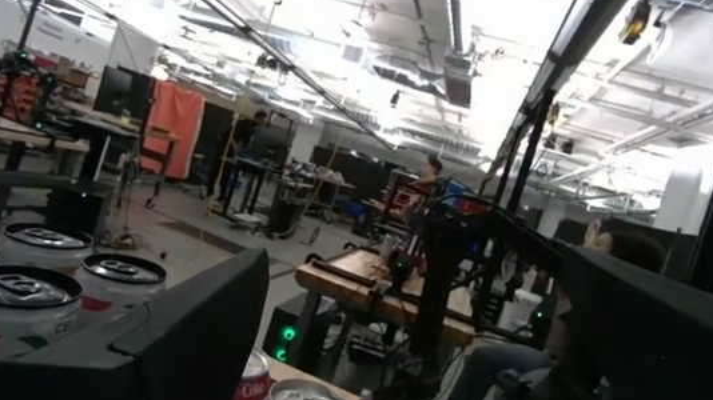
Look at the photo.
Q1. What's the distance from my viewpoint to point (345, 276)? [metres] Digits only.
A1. 2.0

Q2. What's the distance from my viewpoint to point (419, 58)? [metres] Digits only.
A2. 5.4

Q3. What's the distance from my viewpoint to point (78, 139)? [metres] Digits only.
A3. 3.8

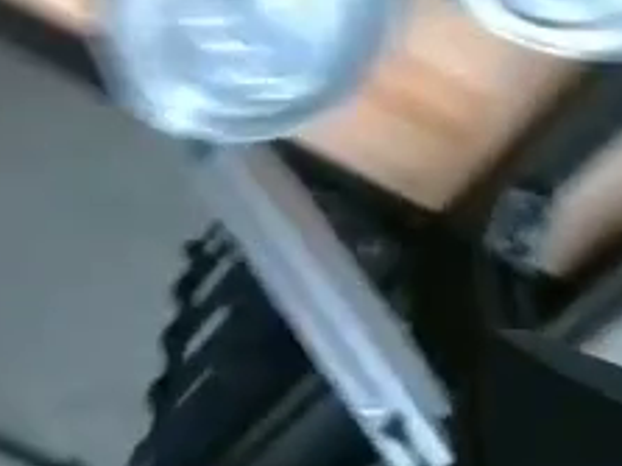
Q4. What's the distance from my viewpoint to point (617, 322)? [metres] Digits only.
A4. 0.4

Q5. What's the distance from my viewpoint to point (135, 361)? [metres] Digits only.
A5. 1.5

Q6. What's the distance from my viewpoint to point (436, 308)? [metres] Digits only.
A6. 0.3

